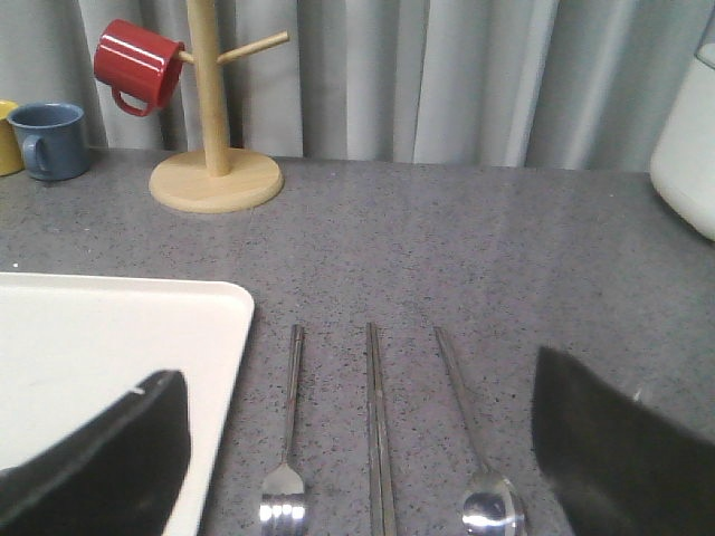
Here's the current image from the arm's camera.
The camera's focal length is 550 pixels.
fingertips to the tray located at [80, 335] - 15 inches
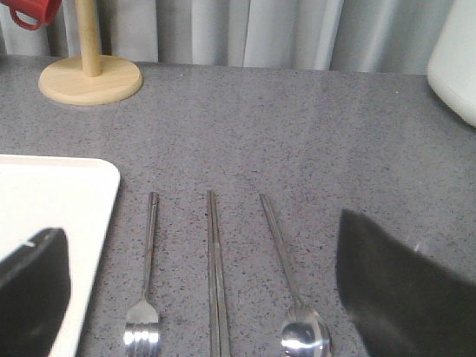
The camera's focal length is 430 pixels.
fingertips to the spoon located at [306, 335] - 10 inches
